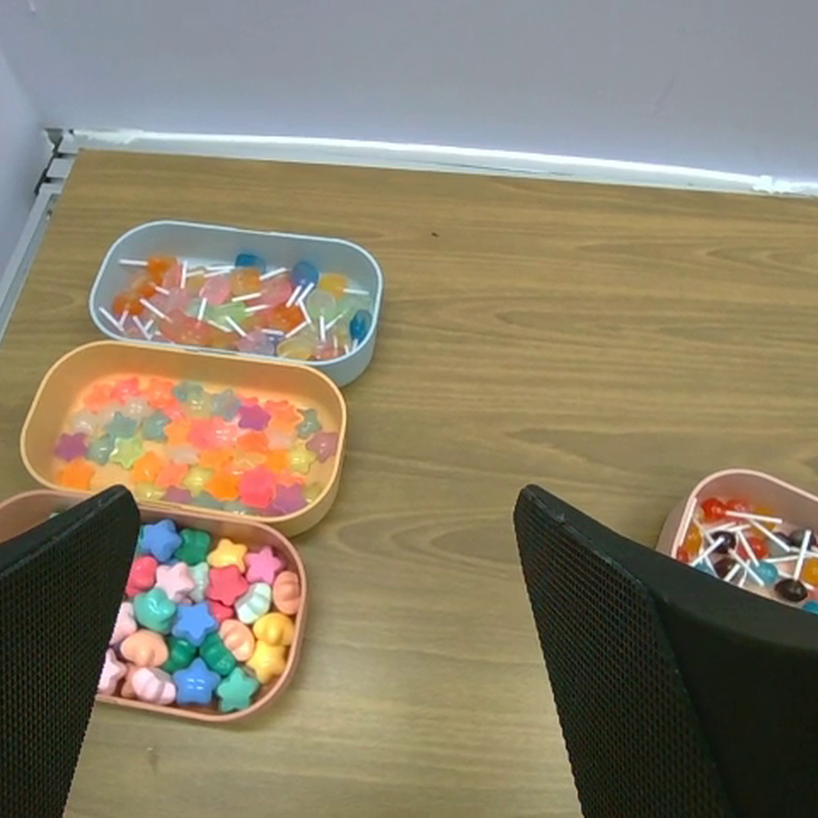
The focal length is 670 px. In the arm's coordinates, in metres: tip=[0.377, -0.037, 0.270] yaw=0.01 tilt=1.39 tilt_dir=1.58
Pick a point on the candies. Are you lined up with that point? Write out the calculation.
Candies: at (196, 440)
Where the gripper would land, going straight down: (340, 674)
Gap right in the picture ≈ -0.091 m
Gap up in the picture ≈ 0.136 m
Picture right, in the arm's axes = (cos(yaw), sin(yaw)) = (cos(0.01), sin(0.01)) = (1.000, 0.010)
Picture up, in the arm's axes = (-sin(yaw), cos(yaw)) = (-0.010, 1.000)
Move = gap right × picture right + gap up × picture up = -0.091 × (1.000, 0.010) + 0.136 × (-0.010, 1.000) = (-0.092, 0.135) m
New position = tip + move = (0.377, -0.037) + (-0.092, 0.135) = (0.285, 0.098) m
Distance to move = √((-0.092)² + 0.135²) = 0.163 m
Lined up (within 0.02 m)? 0.163 ≥ 0.02, so no
